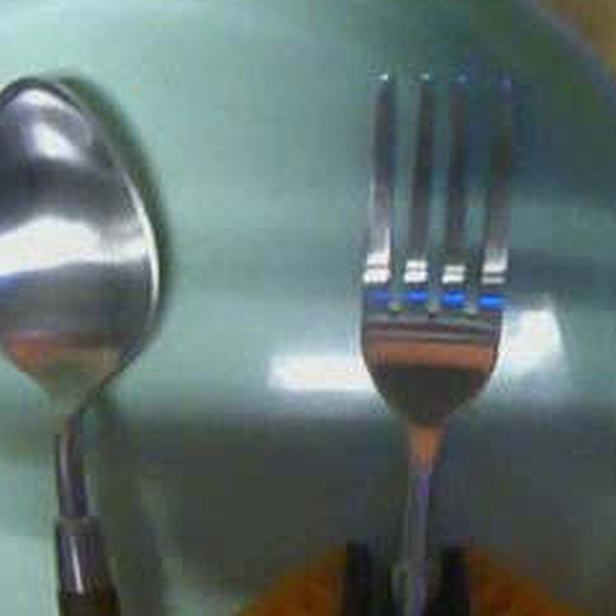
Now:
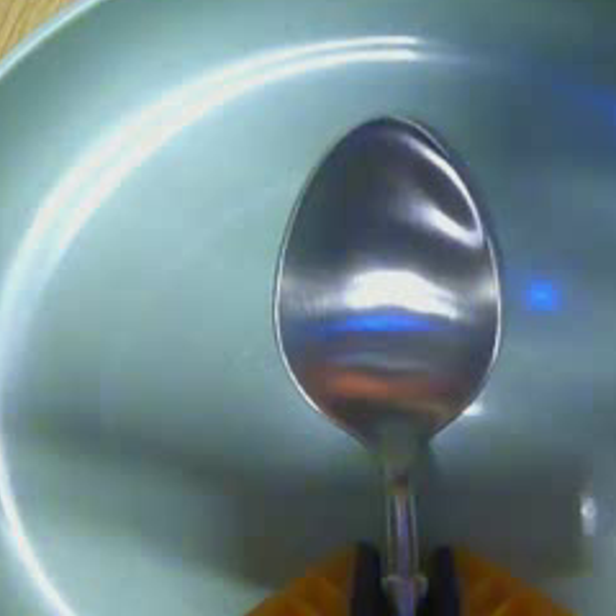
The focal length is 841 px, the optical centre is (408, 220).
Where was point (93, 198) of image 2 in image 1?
out of view
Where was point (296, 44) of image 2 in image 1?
out of view
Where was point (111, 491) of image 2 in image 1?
out of view
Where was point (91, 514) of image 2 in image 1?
out of view
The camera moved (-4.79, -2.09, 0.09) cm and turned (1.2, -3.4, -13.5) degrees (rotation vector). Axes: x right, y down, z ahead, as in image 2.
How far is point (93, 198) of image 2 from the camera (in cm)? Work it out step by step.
Match in image 1: out of view, so can't triangulate
Depth ≈ 15.7 cm
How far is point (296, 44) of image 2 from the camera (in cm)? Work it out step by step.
Match in image 1: out of view, so can't triangulate
Depth ≈ 15.4 cm
